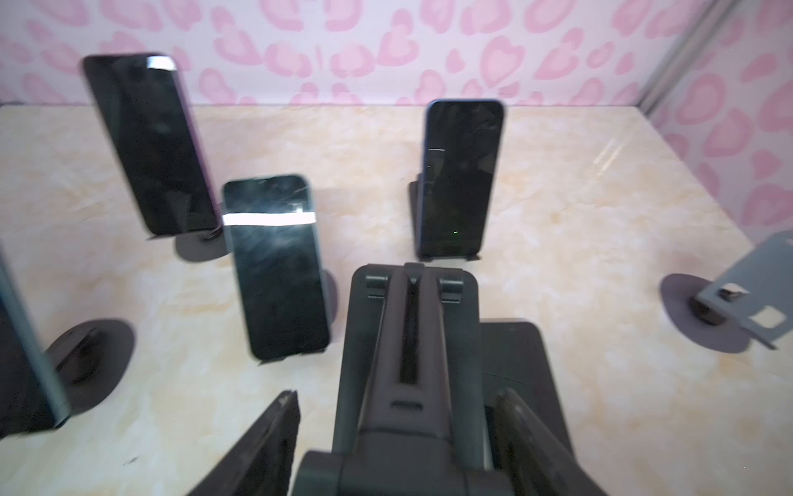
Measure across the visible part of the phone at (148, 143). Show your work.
Real size ≈ 7.0 cm
Edges: (116, 153), (193, 130)
Size in the image = √((193 − 116)² + (153 − 130)²) = 80 px
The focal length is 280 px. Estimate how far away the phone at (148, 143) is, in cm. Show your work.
Distance = focal length × real size / size in the image = 280 × 7.0 / 80 = 24.5 cm
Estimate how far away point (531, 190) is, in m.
0.39
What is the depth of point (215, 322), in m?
0.28
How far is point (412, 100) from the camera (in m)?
0.52
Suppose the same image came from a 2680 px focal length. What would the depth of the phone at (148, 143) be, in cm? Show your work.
Distance = focal length × real size / size in the image = 2680 × 7.0 / 80 = 234.5 cm
